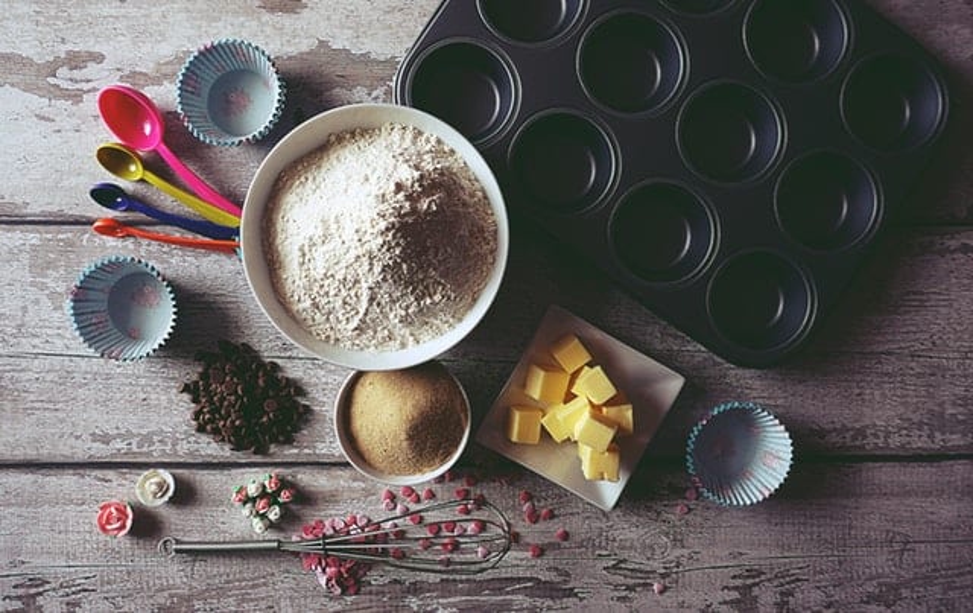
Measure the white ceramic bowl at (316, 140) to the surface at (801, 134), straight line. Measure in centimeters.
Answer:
31.2 centimeters
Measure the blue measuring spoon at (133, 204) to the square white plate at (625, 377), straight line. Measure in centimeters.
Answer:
34.2 centimeters
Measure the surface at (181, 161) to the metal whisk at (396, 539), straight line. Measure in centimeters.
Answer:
28.9 centimeters
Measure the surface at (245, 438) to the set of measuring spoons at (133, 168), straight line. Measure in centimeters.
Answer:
19.2 centimeters
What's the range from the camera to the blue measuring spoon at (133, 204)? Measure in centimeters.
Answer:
85.6 centimeters
